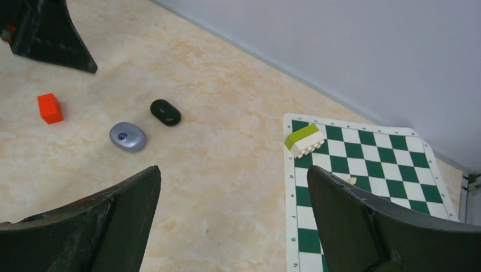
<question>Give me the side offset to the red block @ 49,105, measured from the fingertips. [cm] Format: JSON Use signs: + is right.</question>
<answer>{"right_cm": -33.7}</answer>
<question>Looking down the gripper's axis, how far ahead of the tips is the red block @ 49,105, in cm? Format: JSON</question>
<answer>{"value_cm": 24.4}</answer>
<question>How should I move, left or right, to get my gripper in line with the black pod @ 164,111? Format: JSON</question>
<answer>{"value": "left"}</answer>
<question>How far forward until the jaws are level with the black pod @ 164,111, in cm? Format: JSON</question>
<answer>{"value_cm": 25.6}</answer>
